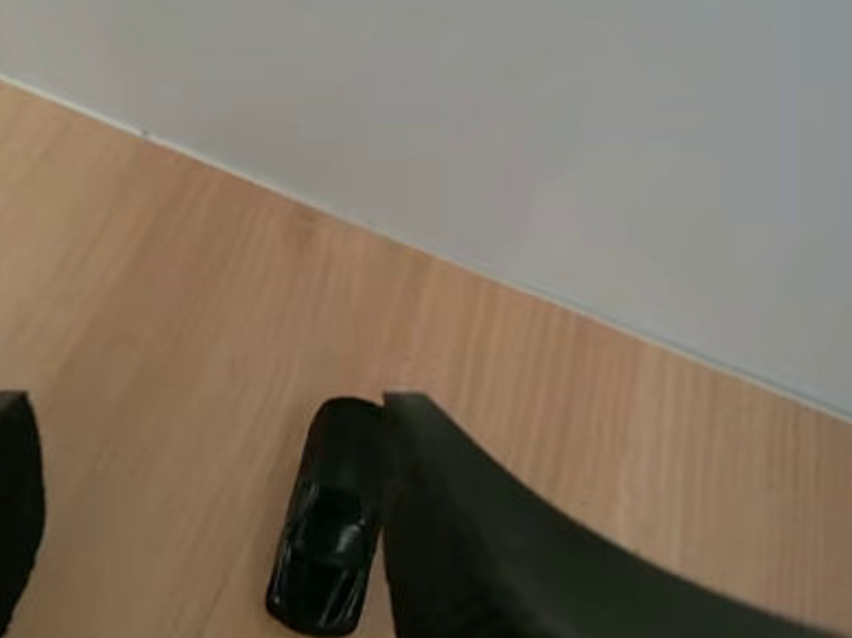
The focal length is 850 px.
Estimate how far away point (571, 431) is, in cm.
28.3
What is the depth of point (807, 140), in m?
0.21
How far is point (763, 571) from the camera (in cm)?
26.4
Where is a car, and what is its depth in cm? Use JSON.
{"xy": [328, 545], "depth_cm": 23.7}
